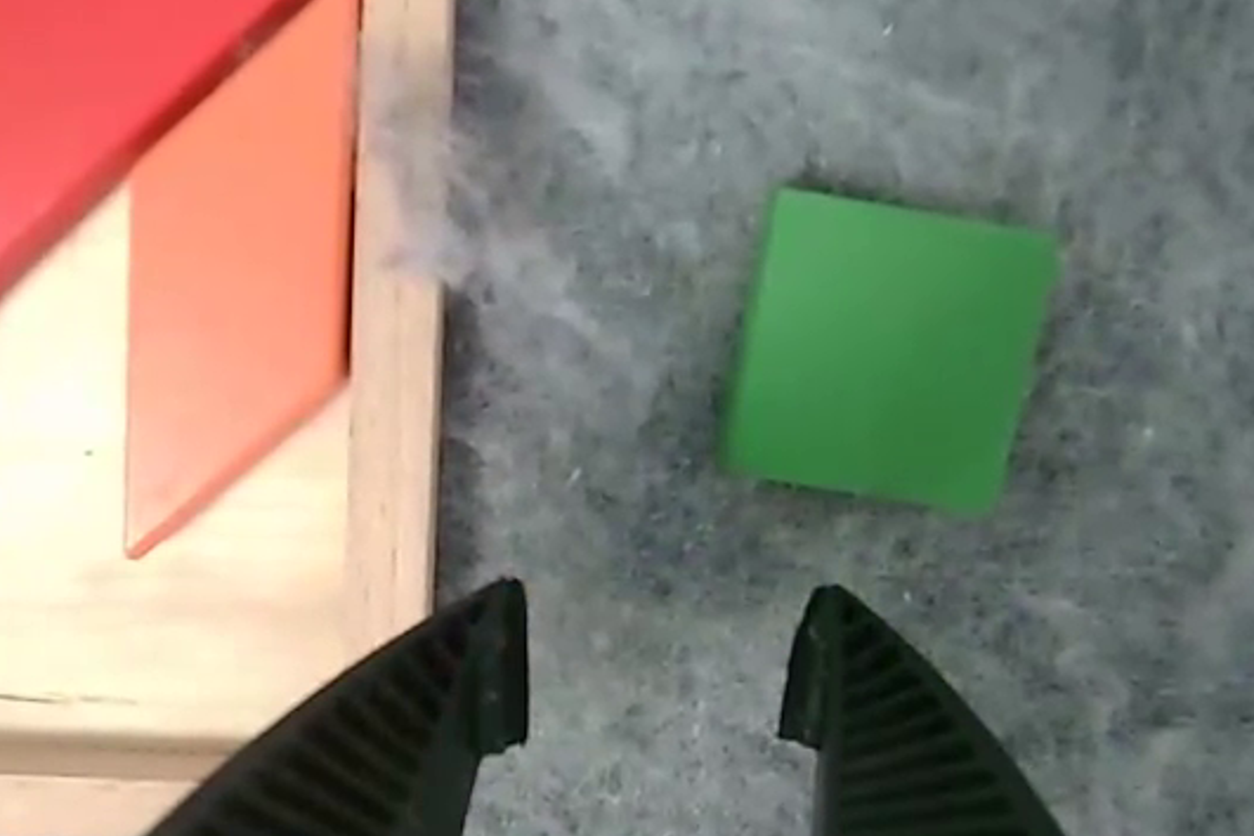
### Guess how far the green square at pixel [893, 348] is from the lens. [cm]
13.9 cm

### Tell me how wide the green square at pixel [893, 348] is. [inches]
1.5 in

